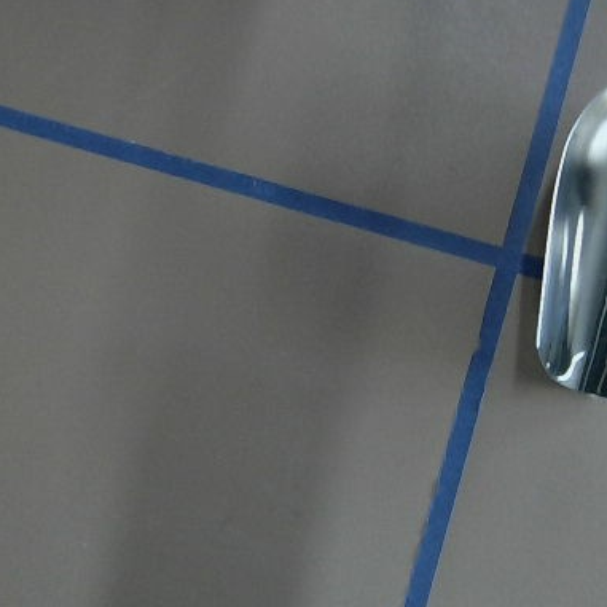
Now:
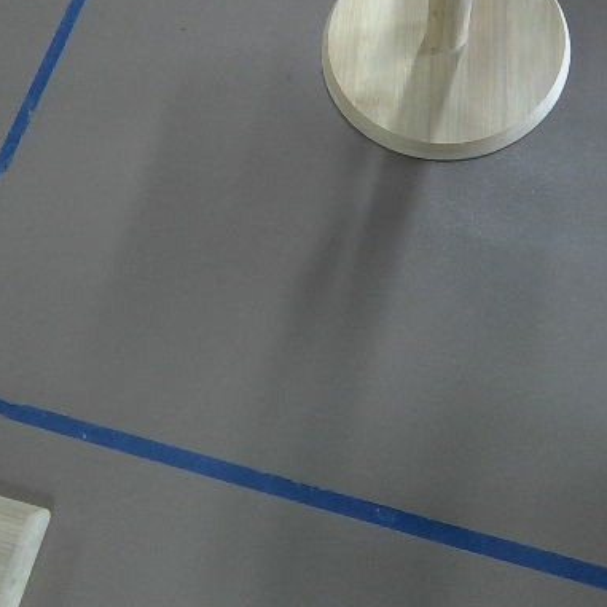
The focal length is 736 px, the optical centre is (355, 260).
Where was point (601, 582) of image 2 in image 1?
[481, 257]
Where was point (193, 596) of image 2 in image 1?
[56, 264]
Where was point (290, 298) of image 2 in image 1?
out of view
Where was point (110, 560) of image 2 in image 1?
out of view
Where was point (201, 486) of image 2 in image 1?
[63, 156]
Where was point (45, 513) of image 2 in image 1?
out of view
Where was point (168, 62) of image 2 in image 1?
out of view
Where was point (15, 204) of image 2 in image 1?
out of view
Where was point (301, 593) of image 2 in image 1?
[170, 263]
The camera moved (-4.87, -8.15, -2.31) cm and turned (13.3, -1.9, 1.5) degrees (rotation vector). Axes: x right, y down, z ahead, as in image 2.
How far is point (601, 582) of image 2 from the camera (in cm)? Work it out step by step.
Same point in image 1: (481, 257)
Lens distortion: small
With the camera's turn undone = (481, 257) rotated by (-13.3, 1.9, -1.5) degrees = (512, 428)
Shift in y = 428 − 582 = -154 px
Pixels from centre = 428 − 260 = 168 px
Depth = (focal length × move down − pixels from centre × move ahead) / shift = (736 × (-8.15) − 168 × (-2.31)) / (-154) = (-5998.4 − (-388.08)) / (-154) = -5610.32 / (-154) = 36.4 cm
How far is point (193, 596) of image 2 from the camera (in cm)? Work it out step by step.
Same point in image 1: (56, 264)
Lens distortion: small
With the camera's turn undone = (56, 264) rotated by (-13.3, 1.9, -1.5) degrees = (78, 445)
Shift in y = 445 − 596 = -151 px
Pixels from centre = 445 − 260 = 185 px
Depth = (focal length × move down − pixels from centre × move ahead) / shift = (736 × (-8.15) − 185 × (-2.31)) / (-151) = (-5998.4 − (-427.35)) / (-151) = -5571.05 / (-151) = 36.9 cm
